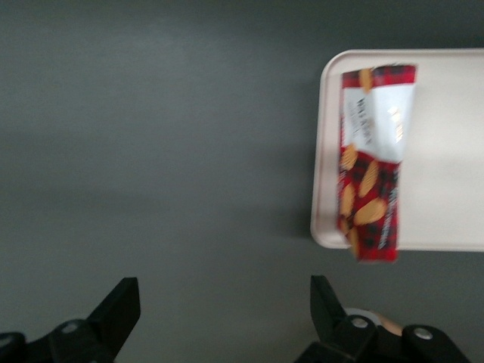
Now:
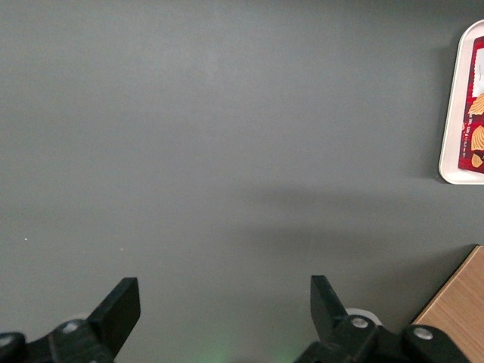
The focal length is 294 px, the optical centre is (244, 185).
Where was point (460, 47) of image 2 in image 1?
[324, 83]
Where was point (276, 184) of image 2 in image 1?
[122, 240]
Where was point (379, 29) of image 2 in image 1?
[223, 57]
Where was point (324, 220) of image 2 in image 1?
[184, 281]
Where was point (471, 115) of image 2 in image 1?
[342, 168]
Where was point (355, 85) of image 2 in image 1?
[201, 127]
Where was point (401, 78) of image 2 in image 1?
[256, 119]
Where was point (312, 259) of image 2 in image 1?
[176, 322]
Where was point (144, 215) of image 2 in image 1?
out of view
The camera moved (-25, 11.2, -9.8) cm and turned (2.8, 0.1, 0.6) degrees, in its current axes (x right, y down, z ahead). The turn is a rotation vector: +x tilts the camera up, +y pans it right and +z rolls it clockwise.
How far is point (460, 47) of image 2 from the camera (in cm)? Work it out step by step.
Match in image 1: (324, 83)
Lens distortion: small
Corrected for the turn = (324, 83) rotated by (-2.8, -0.1, -0.6) degrees = (321, 98)
Disparity in x = 321 − 460 = -139 px
Pixels from centre = 321 − 244 = 77 px
Depth = (focal length × move right − pixels from centre × move ahead) / disparity = (294 × (-25) − 77 × (-9.8)) / (-139) = (-7350 − (-754.6)) / (-139) = -6595.4 / (-139) = 47.4 cm
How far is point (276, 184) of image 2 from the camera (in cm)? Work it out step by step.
Match in image 1: (122, 240)
Lens distortion: small
Corrected for the turn = (122, 240) rotated by (-2.8, -0.1, -0.6) degrees = (121, 256)
Disparity in x = 121 − 276 = -155 px
Pixels from centre = 121 − 244 = -123 px
Depth = (focal length × move right − pixels from centre × move ahead) / disparity = (294 × (-25) − (-123) × (-9.8)) / (-155) = (-7350 − 1205.4) / (-155) = -8555.4 / (-155) = 55.2 cm
